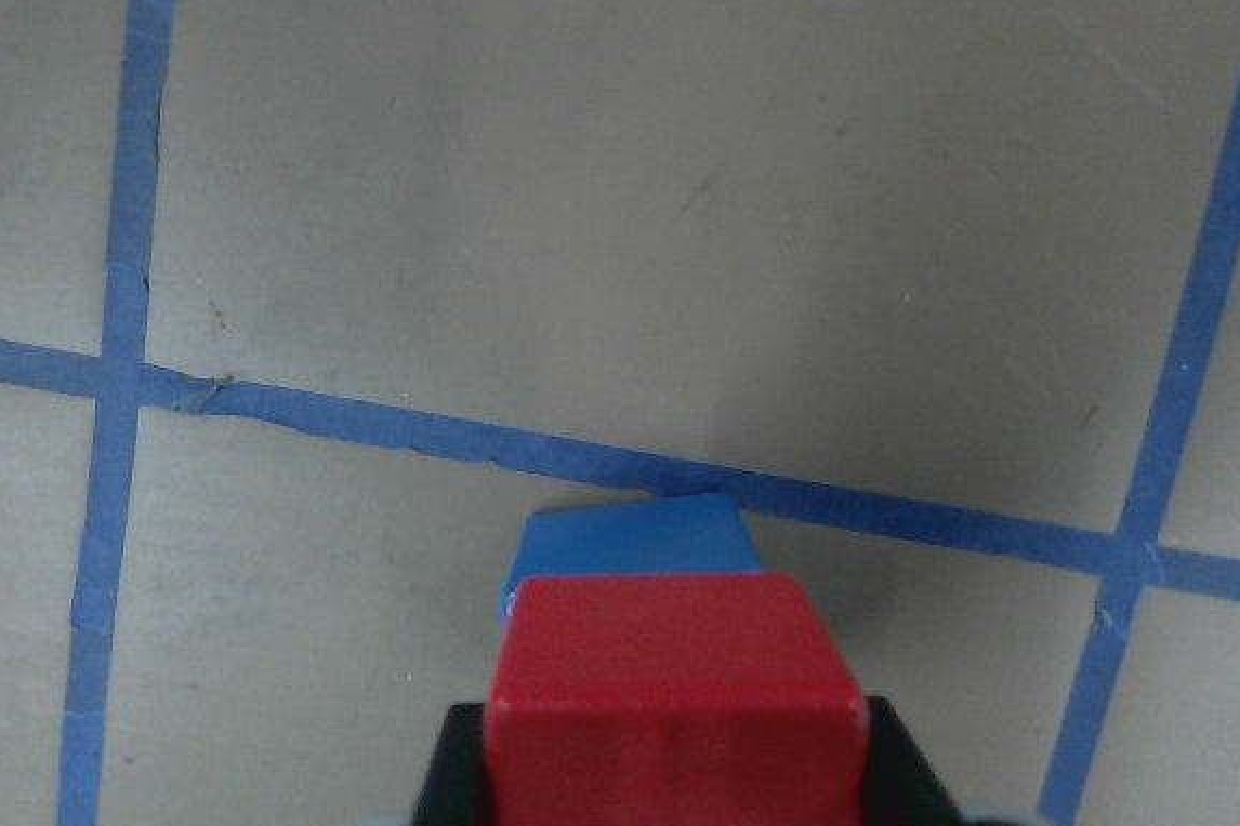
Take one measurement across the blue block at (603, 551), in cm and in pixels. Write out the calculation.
Real size ≈ 5.0 cm
Opposite edges: (510, 572), (742, 521)
Size in pixels = √((742 − 510)² + (572 − 521)²) = 238 px
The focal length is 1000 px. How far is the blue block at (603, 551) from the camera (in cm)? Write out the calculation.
Depth = focal length × real size / size in pixels = 1000 × 5.0 / 238 = 21.0 cm
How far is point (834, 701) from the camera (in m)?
0.125
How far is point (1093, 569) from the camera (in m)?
0.233
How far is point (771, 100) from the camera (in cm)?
21.6
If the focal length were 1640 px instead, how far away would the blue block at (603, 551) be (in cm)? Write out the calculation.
Depth = focal length × real size / size in pixels = 1640 × 5.0 / 238 = 34.5 cm
